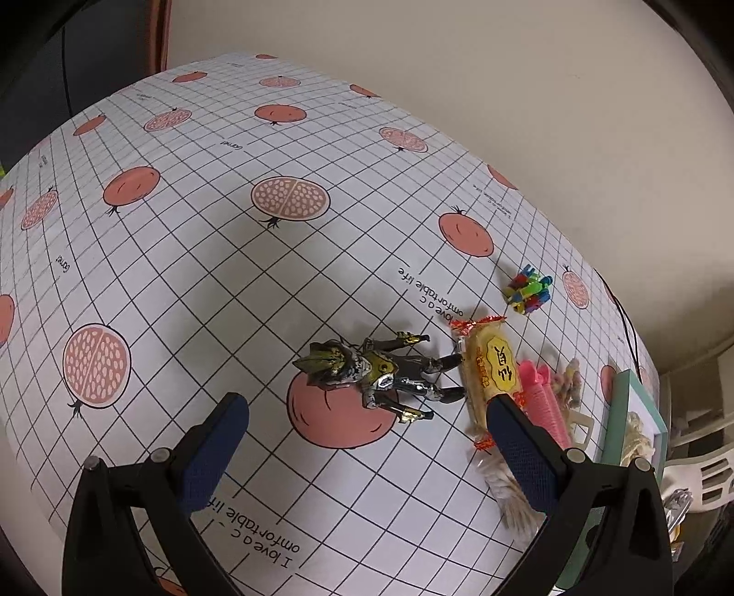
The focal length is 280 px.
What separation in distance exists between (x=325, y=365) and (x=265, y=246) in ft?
0.369

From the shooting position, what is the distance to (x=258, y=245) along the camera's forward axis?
0.200m

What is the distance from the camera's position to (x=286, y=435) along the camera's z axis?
0.152 m

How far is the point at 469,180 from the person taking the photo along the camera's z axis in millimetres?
338

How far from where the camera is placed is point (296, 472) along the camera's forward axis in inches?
5.65

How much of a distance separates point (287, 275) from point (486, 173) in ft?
1.154

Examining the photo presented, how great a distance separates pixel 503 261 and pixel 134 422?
35.8cm

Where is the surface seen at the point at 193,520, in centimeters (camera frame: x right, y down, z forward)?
(-10.1, 12.1, 10.9)

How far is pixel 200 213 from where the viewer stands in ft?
0.645

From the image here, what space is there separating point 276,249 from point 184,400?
0.418 feet

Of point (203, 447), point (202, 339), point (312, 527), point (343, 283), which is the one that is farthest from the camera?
point (343, 283)

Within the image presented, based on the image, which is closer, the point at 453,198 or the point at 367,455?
the point at 367,455

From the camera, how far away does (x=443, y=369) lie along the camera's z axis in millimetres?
188

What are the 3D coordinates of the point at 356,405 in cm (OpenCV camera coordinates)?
(-0.6, 5.7, 17.3)

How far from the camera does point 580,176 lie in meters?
0.340

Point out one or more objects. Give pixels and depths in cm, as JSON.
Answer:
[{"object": "pomegranate-print tablecloth", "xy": [220, 256], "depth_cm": 18.7}, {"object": "pink hair roller", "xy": [546, 403], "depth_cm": 17.5}, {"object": "yellow snack packet", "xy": [493, 366], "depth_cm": 18.5}]

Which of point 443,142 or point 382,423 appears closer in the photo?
point 382,423

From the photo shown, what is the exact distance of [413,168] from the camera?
1.010ft
